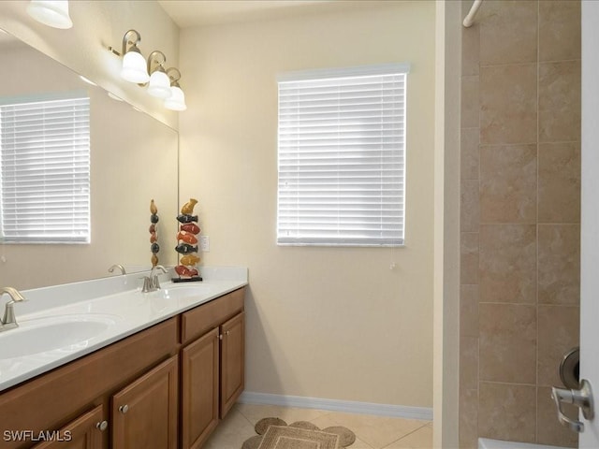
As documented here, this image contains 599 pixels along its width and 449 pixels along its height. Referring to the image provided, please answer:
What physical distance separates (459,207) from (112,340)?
134 cm

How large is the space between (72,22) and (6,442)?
5.78 ft

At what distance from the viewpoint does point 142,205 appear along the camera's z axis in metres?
2.07

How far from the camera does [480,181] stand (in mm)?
1258

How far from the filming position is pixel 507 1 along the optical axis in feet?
4.01

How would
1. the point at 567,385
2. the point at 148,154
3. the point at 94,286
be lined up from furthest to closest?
1. the point at 148,154
2. the point at 94,286
3. the point at 567,385

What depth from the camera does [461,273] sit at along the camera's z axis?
4.20 ft

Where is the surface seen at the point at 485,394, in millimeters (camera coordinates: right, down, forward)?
(722, 661, 1257)

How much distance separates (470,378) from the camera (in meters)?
1.28

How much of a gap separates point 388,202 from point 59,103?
1.88 m

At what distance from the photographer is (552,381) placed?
1188 millimetres

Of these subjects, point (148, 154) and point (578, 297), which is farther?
point (148, 154)

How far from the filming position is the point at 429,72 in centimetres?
211

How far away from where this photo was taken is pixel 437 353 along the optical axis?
1.38 metres

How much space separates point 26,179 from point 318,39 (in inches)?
75.1

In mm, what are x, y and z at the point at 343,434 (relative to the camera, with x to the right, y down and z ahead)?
(268, 1267, 1948)

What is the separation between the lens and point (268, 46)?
231cm

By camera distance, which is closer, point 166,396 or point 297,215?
point 166,396

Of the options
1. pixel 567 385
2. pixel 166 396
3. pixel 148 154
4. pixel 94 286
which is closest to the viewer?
pixel 567 385

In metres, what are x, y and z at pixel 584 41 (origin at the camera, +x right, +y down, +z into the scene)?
(0.54, -0.35, 0.61)

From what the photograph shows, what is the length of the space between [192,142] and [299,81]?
2.97 feet

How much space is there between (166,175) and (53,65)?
2.98 ft

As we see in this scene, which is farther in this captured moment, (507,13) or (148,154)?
(148,154)
